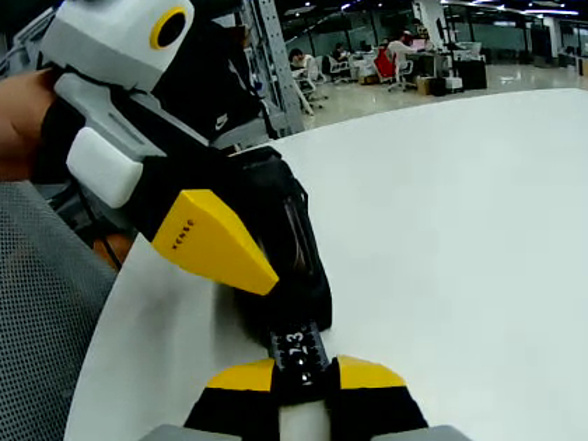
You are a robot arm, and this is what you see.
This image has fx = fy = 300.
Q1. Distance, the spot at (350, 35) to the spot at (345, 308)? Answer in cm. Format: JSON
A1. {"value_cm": 629.7}

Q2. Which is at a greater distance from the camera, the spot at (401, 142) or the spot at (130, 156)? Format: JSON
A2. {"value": "spot at (401, 142)"}

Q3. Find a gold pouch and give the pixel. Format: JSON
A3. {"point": null}

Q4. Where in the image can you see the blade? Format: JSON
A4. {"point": [303, 353]}

